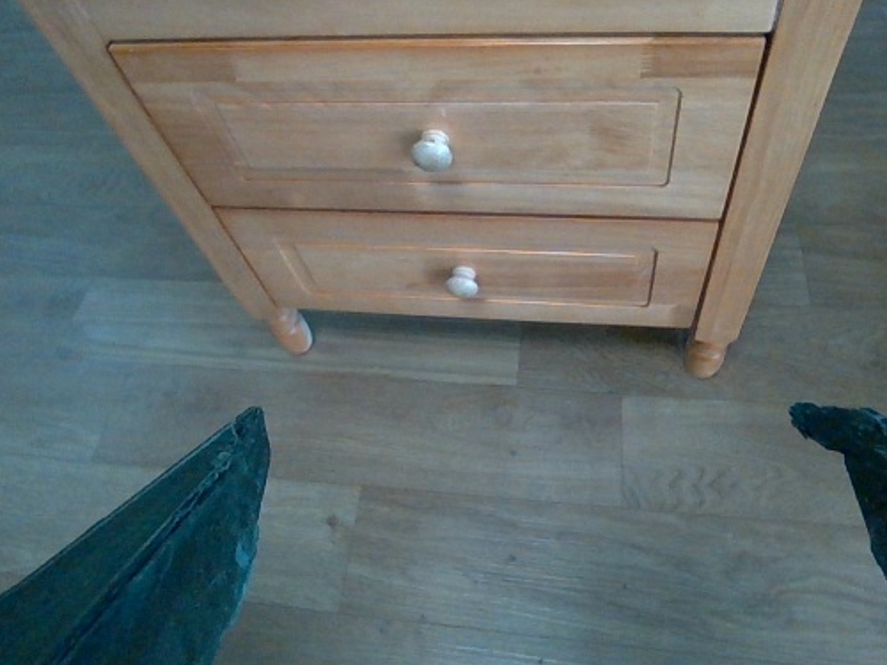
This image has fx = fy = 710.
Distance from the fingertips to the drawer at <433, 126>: 13 inches.
